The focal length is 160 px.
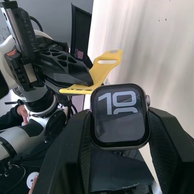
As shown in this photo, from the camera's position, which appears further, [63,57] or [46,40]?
[46,40]

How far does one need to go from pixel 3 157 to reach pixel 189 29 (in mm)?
342

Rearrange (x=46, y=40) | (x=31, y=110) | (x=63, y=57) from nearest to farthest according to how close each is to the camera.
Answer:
(x=63, y=57) → (x=46, y=40) → (x=31, y=110)

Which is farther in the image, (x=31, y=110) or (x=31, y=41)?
(x=31, y=110)

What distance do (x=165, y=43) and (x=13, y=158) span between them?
0.324 meters

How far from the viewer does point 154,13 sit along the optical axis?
0.204 meters

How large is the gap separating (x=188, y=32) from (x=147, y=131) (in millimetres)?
116

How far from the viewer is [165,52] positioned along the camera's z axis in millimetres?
178

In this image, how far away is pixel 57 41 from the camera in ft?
0.607

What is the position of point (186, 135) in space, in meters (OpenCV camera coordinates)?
(0.037, 0.016, 0.065)

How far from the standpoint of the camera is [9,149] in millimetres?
302

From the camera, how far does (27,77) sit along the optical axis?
0.159m

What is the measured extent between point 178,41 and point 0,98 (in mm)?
187

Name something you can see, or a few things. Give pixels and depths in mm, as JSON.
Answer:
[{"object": "strap", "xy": [98, 74], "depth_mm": 132}]

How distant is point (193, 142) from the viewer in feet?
0.204

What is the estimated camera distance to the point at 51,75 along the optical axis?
13.5 centimetres

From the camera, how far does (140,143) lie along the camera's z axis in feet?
0.277

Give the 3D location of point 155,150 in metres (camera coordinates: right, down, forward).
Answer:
(0.030, 0.027, 0.081)
